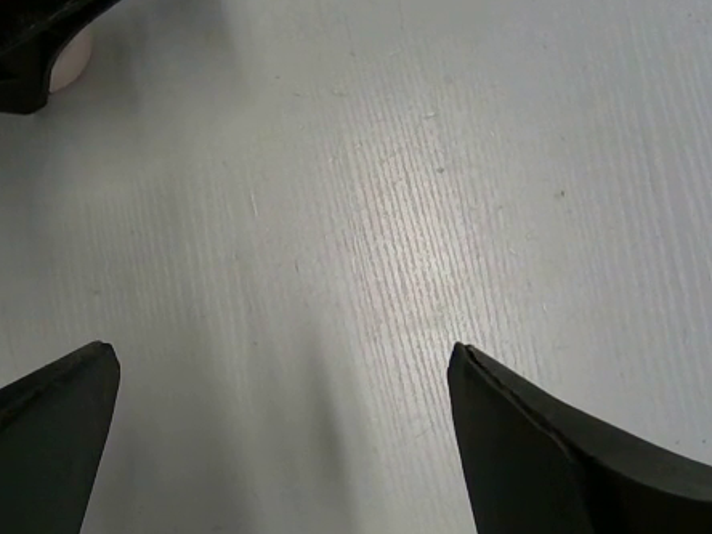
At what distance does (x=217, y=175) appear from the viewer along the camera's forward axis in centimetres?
27.2

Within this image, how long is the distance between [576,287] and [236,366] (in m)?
0.15

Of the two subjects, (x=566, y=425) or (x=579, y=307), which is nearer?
(x=566, y=425)

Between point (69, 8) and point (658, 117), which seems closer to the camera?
point (69, 8)

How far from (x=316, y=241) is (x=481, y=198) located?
7.4 centimetres

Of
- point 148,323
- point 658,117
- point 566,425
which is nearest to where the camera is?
point 566,425

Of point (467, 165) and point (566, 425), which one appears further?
point (467, 165)

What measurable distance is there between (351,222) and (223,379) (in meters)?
0.09

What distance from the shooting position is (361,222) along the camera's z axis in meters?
0.28

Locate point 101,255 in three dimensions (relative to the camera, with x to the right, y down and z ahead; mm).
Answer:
(-111, -5, 265)

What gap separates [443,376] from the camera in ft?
0.89

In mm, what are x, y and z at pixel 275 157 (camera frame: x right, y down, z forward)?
(-36, -47, 274)

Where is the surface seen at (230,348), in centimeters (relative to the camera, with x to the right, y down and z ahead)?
(-5.4, 3.5, 26.6)

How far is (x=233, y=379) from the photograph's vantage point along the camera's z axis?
10.42 inches

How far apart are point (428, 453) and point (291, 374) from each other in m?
0.07

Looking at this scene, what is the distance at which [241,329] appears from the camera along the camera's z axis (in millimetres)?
267

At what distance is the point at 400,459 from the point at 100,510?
0.13 metres

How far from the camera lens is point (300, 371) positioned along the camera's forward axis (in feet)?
0.88

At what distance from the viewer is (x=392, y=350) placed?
0.888 feet

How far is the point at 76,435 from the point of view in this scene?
4.75 inches

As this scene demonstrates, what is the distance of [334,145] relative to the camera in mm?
277

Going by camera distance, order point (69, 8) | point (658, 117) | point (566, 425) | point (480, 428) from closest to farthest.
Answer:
point (566, 425)
point (480, 428)
point (69, 8)
point (658, 117)

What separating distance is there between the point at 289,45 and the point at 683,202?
187mm
